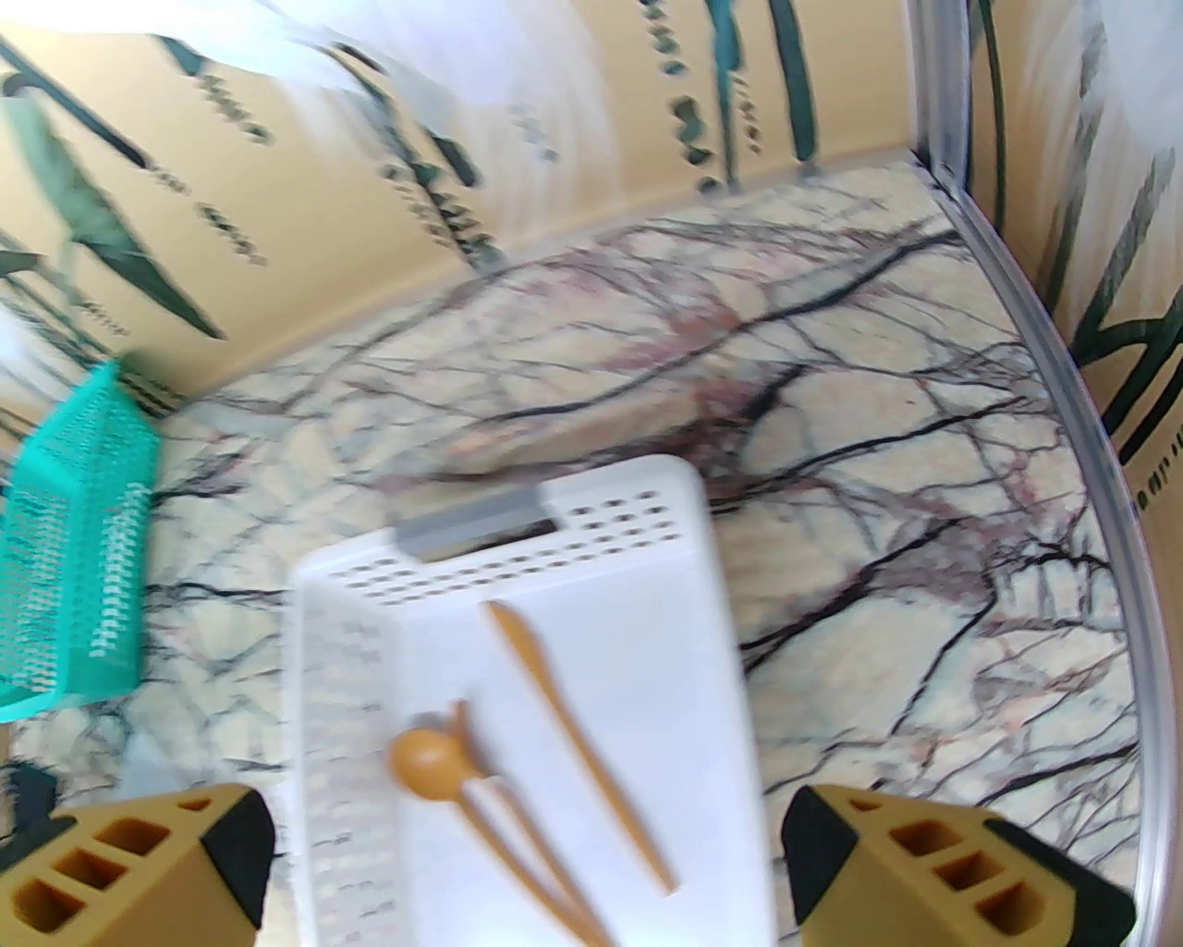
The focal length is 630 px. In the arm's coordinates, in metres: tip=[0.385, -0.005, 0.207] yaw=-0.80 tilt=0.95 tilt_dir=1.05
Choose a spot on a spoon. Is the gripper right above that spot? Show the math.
Spoon: at (429, 761)
Where the gripper would land: (703, 749)
Error right in the picture ≈ -0.143 m
Error up in the picture ≈ -0.004 m
Picture right, in the arm's axes = (cos(yaw), sin(yaw)) = (cos(-0.80), sin(-0.80)) = (0.697, -0.717)
Picture up, in the arm's axes = (-sin(yaw), cos(yaw)) = (0.717, 0.697)
Move = error right × picture right + error up × picture up = -0.143 × (0.697, -0.717) + (-0.004) × (0.717, 0.697) = (-0.103, 0.100) m
Goal = tip + move = (0.385, -0.005) + (-0.103, 0.100) = (0.282, 0.095) m
Length of the move = √((-0.103)² + 0.100²) = 0.144 m
Lined up (within 0.02 m)? 0.144 ≥ 0.02, so no
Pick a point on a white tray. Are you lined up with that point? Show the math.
White tray: at (392, 636)
Where the gripper would land: (703, 749)
Error right in the picture ≈ -0.179 m
Error up in the picture ≈ 0.071 m
Picture right, in the arm's axes = (cos(yaw), sin(yaw)) = (cos(-0.80), sin(-0.80)) = (0.697, -0.717)
Picture up, in the arm's axes = (-sin(yaw), cos(yaw)) = (0.717, 0.697)
Move = error right × picture right + error up × picture up = -0.179 × (0.697, -0.717) + 0.071 × (0.717, 0.697) = (-0.074, 0.178) m
Goal = tip + move = (0.385, -0.005) + (-0.074, 0.178) = (0.311, 0.173) m
Length of the move = √((-0.074)² + 0.178²) = 0.193 m
Lined up (within 0.02 m)? 0.193 ≥ 0.02, so no
